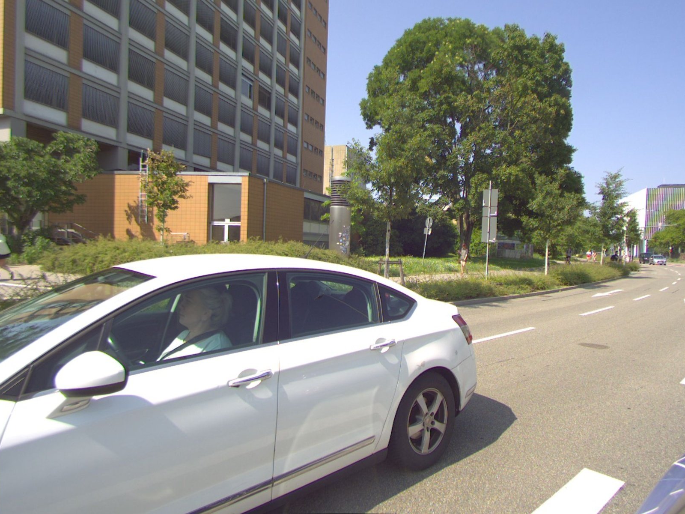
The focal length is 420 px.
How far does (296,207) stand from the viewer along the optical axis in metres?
28.3

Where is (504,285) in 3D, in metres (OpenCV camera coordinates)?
(5.77, 0.99, 15.05)

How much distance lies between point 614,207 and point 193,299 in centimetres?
3079

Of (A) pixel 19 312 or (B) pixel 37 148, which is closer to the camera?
(A) pixel 19 312

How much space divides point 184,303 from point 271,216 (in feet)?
74.1

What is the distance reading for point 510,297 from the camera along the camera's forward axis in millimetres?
14681

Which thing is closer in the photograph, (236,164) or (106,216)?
(106,216)

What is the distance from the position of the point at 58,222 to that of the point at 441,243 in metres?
32.8

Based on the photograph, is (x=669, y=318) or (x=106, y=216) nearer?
(x=669, y=318)

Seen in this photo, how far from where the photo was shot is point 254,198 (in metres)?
23.9

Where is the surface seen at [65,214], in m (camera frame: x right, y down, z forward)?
(-17.08, -2.54, 26.38)

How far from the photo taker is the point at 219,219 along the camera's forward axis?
82.4ft

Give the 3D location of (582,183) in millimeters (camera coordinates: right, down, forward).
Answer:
(17775, -5221, 31243)

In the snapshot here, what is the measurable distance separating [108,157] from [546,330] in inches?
1194

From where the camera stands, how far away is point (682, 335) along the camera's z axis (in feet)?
26.2

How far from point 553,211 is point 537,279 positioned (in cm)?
346

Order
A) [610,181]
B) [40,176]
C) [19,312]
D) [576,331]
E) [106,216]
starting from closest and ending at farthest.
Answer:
[19,312] < [576,331] < [40,176] < [106,216] < [610,181]

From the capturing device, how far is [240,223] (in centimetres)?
2367

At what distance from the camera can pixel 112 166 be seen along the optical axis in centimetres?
2944

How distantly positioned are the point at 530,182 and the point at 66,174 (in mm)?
26941

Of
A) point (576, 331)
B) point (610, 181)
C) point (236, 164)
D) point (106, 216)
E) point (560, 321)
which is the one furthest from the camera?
point (236, 164)

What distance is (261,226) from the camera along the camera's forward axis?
80.8 feet

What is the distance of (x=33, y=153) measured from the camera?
22.5 metres
